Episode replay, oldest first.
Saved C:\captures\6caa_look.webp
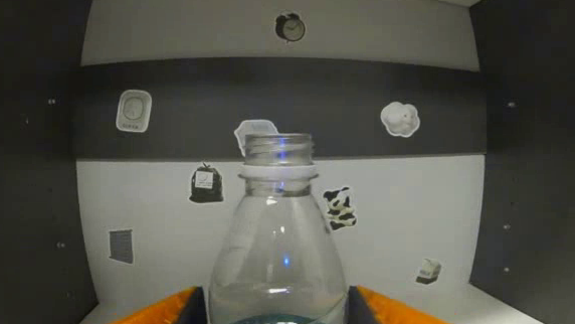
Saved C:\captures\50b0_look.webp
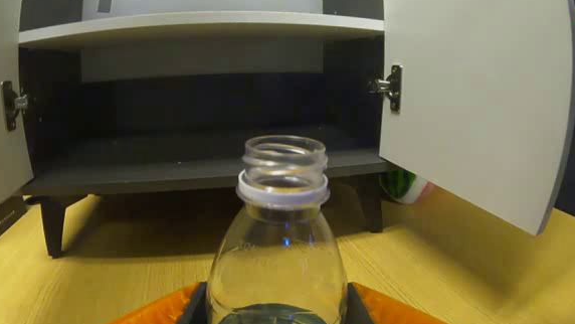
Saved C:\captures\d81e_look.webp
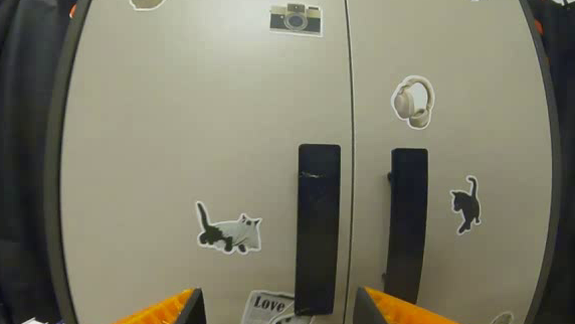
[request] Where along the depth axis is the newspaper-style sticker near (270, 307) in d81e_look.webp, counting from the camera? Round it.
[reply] 25 cm
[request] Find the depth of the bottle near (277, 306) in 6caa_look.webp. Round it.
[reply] 11 cm
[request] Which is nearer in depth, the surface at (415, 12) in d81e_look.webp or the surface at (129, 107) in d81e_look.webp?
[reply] the surface at (129, 107) in d81e_look.webp
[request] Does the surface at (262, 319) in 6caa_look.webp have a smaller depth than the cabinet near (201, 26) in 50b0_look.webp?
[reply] yes
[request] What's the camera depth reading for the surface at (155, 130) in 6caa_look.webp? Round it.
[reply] 31 cm
